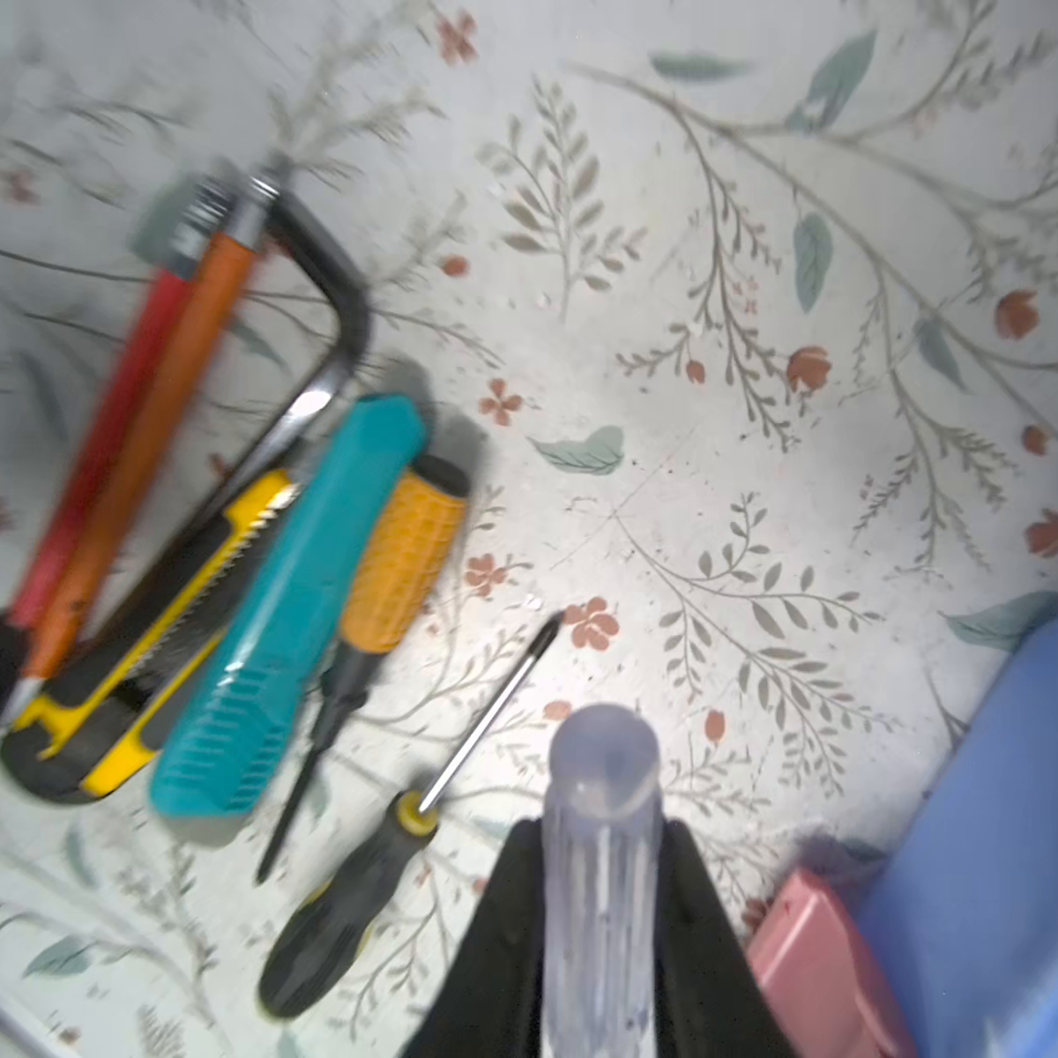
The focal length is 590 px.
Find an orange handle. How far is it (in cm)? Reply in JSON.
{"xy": [230, 258], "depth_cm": 17.3}
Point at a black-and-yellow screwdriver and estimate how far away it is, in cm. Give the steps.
Pixel: (324, 935)
Edge pixels: (268, 1012), (561, 621)
Size in pixels = sqrt((561 - 268)^2 + (1012 - 621)^2) = 489 px
Real size: about 15.3 cm
Depth = focal length * real size / size in pixels = 590 * 15.3 / 489 = 18.5 cm
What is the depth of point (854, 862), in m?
0.183
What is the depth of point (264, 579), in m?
0.172
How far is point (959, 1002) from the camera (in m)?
0.127
